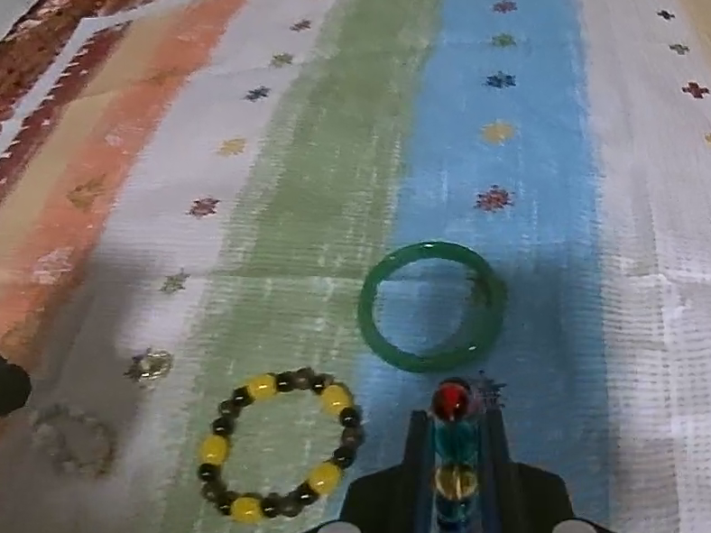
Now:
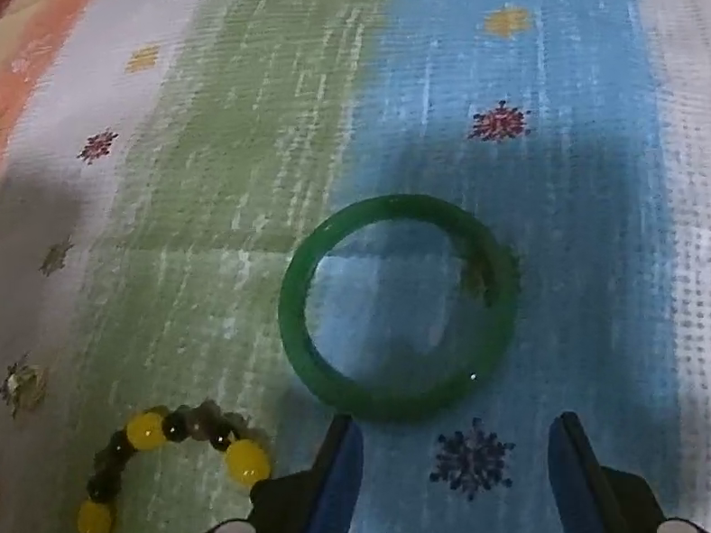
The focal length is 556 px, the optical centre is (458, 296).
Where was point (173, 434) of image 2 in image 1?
[283, 386]
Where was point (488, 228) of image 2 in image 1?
[486, 262]
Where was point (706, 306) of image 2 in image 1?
[623, 302]
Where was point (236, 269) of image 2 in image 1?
[324, 289]
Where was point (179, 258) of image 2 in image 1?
[280, 282]
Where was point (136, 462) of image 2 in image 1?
[250, 409]
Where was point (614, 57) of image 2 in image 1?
[568, 154]
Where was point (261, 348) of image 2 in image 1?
[343, 335]
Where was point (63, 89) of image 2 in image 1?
[163, 164]
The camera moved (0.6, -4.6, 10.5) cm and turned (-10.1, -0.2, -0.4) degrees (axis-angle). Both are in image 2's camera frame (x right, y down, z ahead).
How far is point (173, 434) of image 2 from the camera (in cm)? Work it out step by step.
Match in image 1: (283, 386)
Lens distortion: too large to triangulate
Estimated depth ≈ 15.6 cm
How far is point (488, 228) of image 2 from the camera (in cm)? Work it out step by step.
Match in image 1: (486, 262)
Lens distortion: small
Corrected for the turn = (486, 262) rotated by (10.1, 0.2, 0.4) degrees = (489, 162)
Parallax in y = 162 - 228 = -66 px
Pixels from centre = 162 - 296 = -134 px
Depth = (focal length · move down - pixels from centre · move ahead) / parallax = (556 · (-4.6) - (-134) · 10.5) / (-66) = (-2557.6 - (-1407)) / (-66) = -1150.6 / (-66) = 17.4 cm
